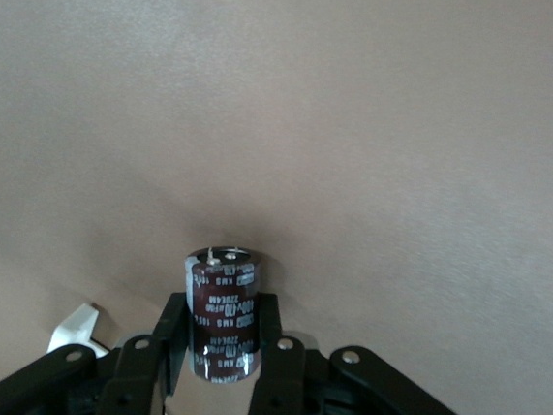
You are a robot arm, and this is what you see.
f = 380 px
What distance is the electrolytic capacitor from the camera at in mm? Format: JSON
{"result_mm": 139}
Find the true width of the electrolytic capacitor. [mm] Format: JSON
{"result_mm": 26}
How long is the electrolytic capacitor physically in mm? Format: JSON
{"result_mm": 51}
